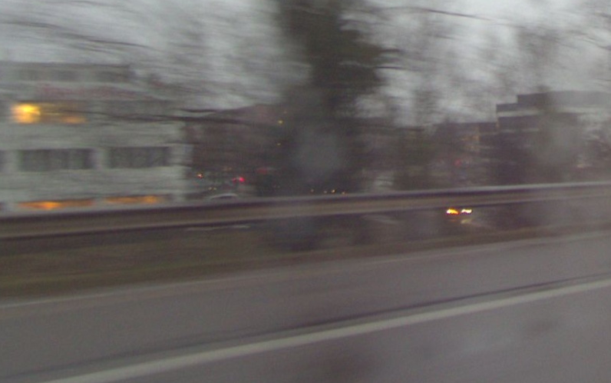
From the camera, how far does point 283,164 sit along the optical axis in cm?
1784

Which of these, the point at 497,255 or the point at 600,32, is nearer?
the point at 497,255

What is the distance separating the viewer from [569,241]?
11173 mm

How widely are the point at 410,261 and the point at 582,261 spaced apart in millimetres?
2173

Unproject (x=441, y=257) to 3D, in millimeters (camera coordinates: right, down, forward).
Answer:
(1788, 838, 9944)

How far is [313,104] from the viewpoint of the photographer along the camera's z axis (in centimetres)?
1588

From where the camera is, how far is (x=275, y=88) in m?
17.3

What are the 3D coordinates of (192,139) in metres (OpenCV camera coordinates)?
(-2.58, -1.19, 18.78)

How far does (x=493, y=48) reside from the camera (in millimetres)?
25211

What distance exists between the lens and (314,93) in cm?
1577

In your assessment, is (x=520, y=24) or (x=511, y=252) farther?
(x=520, y=24)

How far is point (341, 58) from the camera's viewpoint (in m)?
16.0

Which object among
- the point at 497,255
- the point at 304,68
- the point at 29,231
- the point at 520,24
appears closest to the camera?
the point at 29,231

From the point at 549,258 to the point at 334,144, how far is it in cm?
770

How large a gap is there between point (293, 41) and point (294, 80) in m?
1.15

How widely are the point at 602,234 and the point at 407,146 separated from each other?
1058cm

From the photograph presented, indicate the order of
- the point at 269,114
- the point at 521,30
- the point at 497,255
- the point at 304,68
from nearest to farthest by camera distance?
the point at 497,255 → the point at 304,68 → the point at 269,114 → the point at 521,30

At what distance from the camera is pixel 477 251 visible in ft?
33.6

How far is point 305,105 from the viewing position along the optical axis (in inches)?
665

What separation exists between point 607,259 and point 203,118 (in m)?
10.2

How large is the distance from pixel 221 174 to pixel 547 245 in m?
8.88

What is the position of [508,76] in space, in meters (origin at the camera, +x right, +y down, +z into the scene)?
(8.06, -4.38, 29.40)
